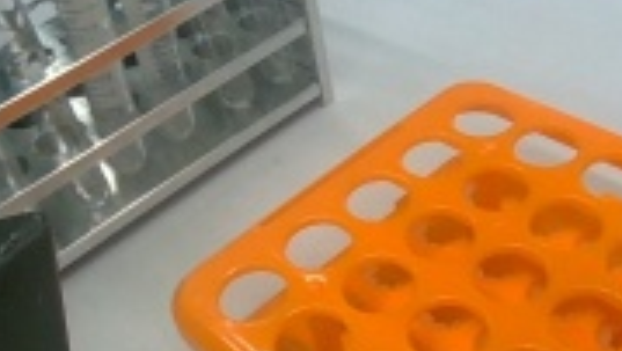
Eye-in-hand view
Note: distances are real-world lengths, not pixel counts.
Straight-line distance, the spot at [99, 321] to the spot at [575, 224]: 15.9 centimetres.
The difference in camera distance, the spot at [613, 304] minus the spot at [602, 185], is -6.7 centimetres.
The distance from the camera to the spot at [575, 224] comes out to 19.4 centimetres.
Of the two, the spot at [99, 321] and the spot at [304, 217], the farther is the spot at [99, 321].
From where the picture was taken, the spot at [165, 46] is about 27.4 centimetres away.
